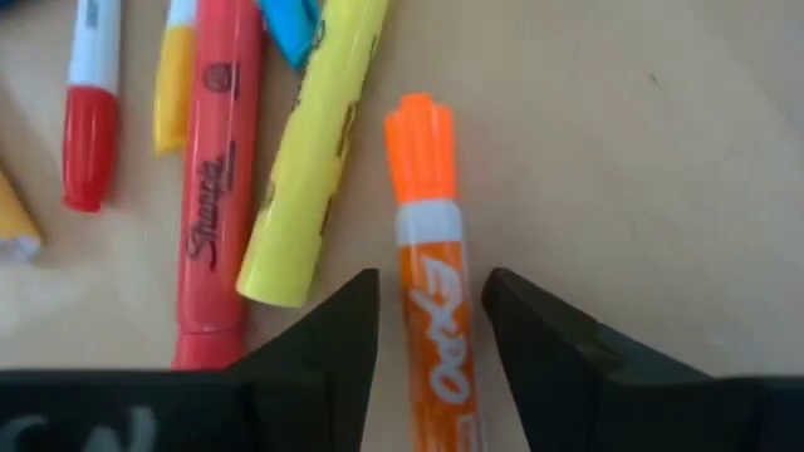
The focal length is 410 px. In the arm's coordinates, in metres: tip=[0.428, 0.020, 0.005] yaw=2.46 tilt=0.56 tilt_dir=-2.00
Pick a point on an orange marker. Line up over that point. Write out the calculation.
Orange marker: pixel (435, 313)
Spot straight below the gripper: (439, 295)
Error right in the picture ≈ 0.000 m
Error up in the picture ≈ -0.004 m
Picture right, in the arm's axes = (cos(yaw), sin(yaw)) = (cos(2.46), sin(2.46)) = (-0.777, 0.630)
Picture up, in the arm's axes = (-sin(yaw), cos(yaw)) = (-0.630, -0.777)
Move = error right × picture right + error up × picture up = 0.000 × (-0.777, 0.630) + (-0.004) × (-0.630, -0.777) = (0.003, 0.003) m
Target = tip + move = (0.428, 0.020) + (0.003, 0.003) = (0.431, 0.023) m
Length of the move = √(0.003² + 0.003²) = 0.004 m
Lined up to begin with (within 0.02 m)? 0.004 < 0.02, so yes
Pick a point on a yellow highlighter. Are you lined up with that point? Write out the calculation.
Yellow highlighter: pixel (312, 150)
Spot straight below the gripper: (439, 295)
Error right in the picture ≈ -0.030 m
Error up in the picture ≈ 0.035 m
Picture right, in the arm's axes = (cos(yaw), sin(yaw)) = (cos(2.46), sin(2.46)) = (-0.777, 0.630)
Picture up, in the arm's axes = (-sin(yaw), cos(yaw)) = (-0.630, -0.777)
Move = error right × picture right + error up × picture up = -0.030 × (-0.777, 0.630) + 0.035 × (-0.630, -0.777) = (0.001, -0.046) m
Target = tip + move = (0.428, 0.020) + (0.001, -0.046) = (0.429, -0.026) m
Length of the move = √(0.001² + (-0.046)²) = 0.046 m
Lined up (within 0.02 m)? 0.046 ≥ 0.02, so no
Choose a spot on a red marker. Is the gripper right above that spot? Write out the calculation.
Red marker: pixel (215, 188)
Spot straight below the gripper: (439, 295)
Error right in the picture ≈ -0.054 m
Error up in the picture ≈ 0.026 m
Picture right, in the arm's axes = (cos(yaw), sin(yaw)) = (cos(2.46), sin(2.46)) = (-0.777, 0.630)
Picture up, in the arm's axes = (-sin(yaw), cos(yaw)) = (-0.630, -0.777)
Move = error right × picture right + error up × picture up = -0.054 × (-0.777, 0.630) + 0.026 × (-0.630, -0.777) = (0.026, -0.054) m
Target = tip + move = (0.428, 0.020) + (0.026, -0.054) = (0.454, -0.034) m
Length of the move = √(0.026² + (-0.054)²) = 0.060 m
Lined up (within 0.02 m)? 0.060 ≥ 0.02, so no
